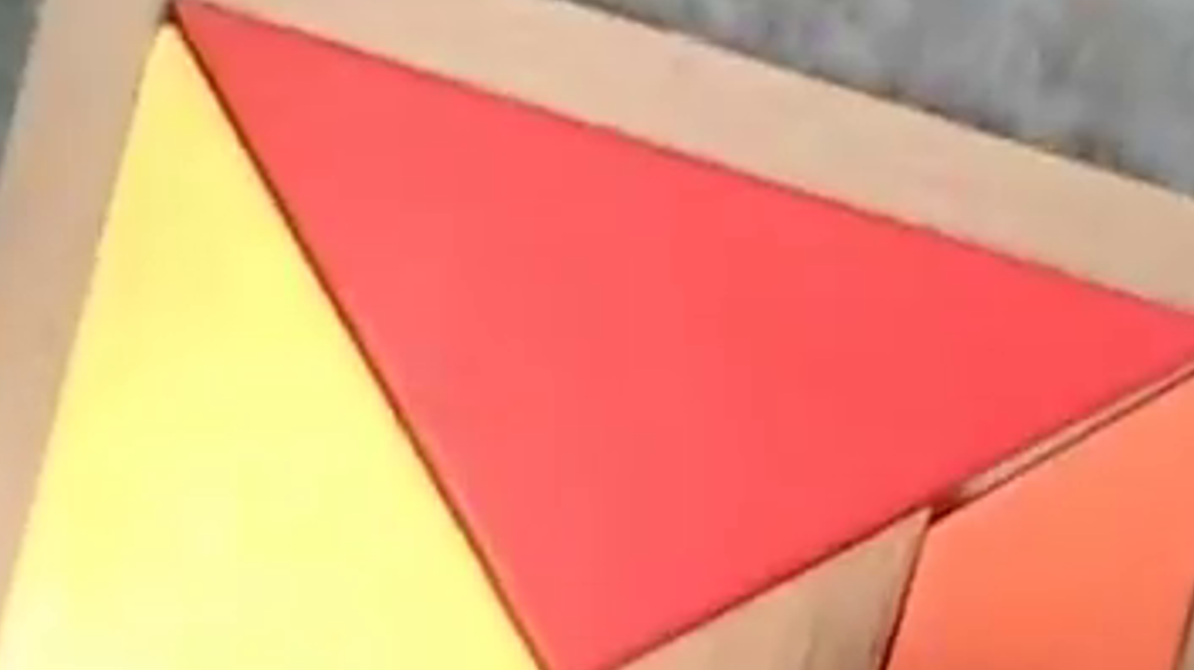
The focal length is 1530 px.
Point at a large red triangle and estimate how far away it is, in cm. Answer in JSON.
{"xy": [671, 373], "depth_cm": 13.8}
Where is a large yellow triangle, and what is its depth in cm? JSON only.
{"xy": [258, 631], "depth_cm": 13.9}
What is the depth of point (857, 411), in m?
0.139
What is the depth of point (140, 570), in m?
0.138
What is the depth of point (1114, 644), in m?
0.141
